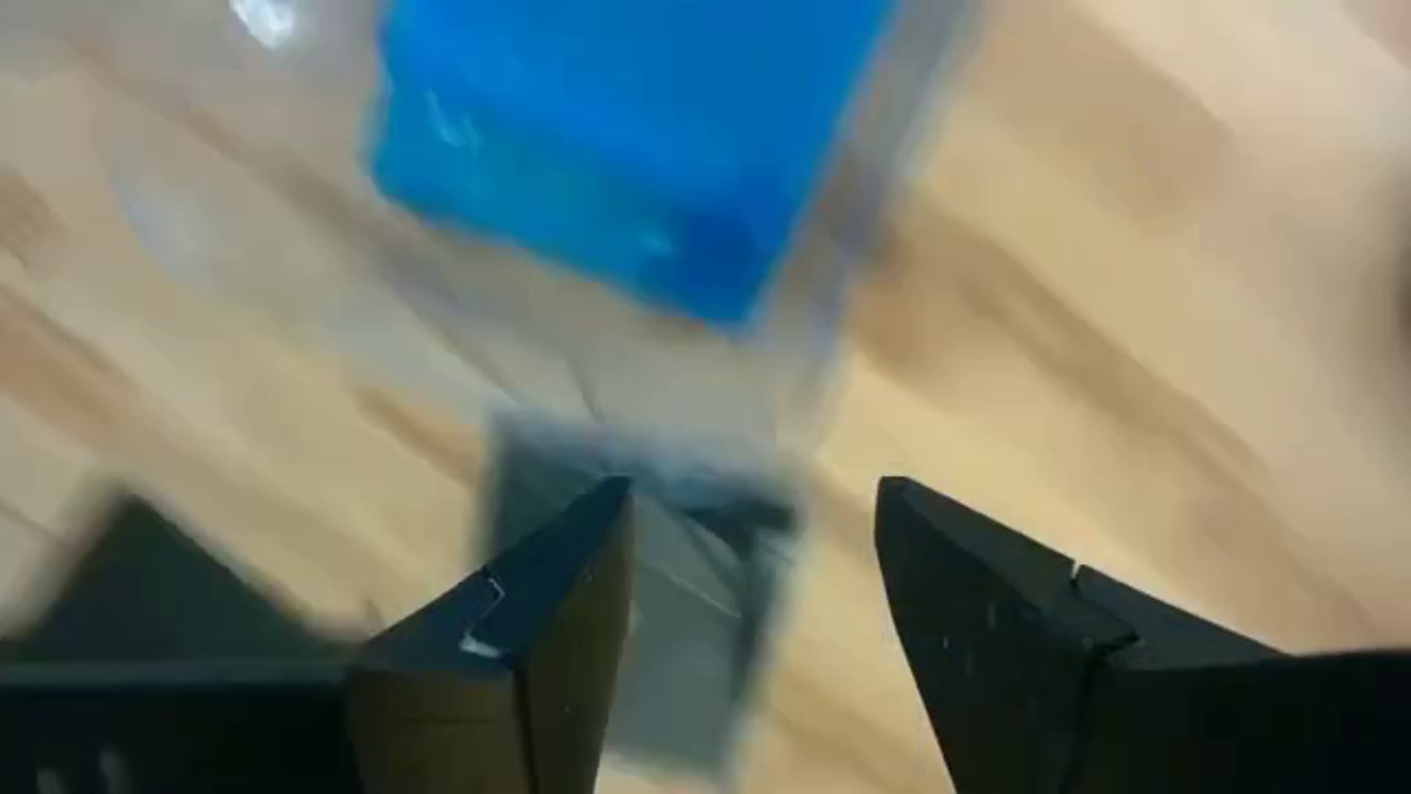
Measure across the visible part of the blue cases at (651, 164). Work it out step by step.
True span ≈ 14.0 cm
Edge pixels: (373, 164), (823, 164)
Apparent span = 823 - 373 = 450 px
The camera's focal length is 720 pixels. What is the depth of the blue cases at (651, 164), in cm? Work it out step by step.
Depth = focal length · true span / apparent span = 720 · 14.0 / 450 = 22.4 cm
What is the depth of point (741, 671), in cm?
29.8
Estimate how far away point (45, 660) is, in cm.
32.4
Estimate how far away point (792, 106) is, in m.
0.210
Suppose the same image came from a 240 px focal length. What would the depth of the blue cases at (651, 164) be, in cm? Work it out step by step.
Depth = focal length · true span / apparent span = 240 · 14.0 / 450 = 7.5 cm
